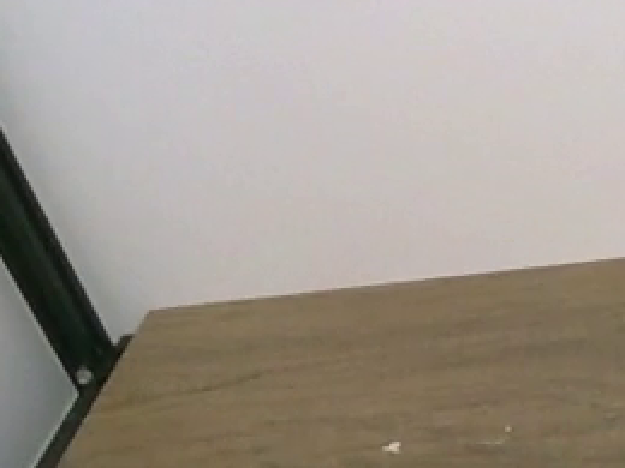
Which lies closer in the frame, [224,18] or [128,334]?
[224,18]

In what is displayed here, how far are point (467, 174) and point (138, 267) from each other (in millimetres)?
249

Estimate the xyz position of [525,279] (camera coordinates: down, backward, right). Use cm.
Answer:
(2.9, -60.6, 13.8)

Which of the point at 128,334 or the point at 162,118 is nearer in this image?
the point at 162,118

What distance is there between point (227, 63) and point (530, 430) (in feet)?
0.928

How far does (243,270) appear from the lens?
67.1cm

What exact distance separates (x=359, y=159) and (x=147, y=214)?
0.514 ft

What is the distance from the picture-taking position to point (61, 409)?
708 millimetres

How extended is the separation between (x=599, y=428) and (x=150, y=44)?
13.64 inches

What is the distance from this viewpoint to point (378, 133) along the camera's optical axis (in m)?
0.592

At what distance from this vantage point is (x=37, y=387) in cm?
68.8

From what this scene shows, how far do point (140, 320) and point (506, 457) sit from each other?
0.338 metres

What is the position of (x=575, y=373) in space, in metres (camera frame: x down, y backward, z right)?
(0.077, -0.512, 0.147)

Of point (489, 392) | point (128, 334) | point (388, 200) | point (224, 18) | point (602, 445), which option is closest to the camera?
point (602, 445)

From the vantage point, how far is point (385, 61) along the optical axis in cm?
56.6

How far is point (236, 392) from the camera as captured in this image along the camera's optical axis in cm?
58.9

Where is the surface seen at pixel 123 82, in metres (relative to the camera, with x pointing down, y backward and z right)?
(-0.091, -0.614, -0.115)

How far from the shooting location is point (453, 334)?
0.577m

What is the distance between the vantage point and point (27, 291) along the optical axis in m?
0.686

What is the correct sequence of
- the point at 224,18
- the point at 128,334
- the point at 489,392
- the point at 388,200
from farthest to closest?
1. the point at 128,334
2. the point at 388,200
3. the point at 224,18
4. the point at 489,392

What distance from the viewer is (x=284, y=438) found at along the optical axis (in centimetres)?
53.7

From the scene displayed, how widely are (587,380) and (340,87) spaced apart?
227 mm
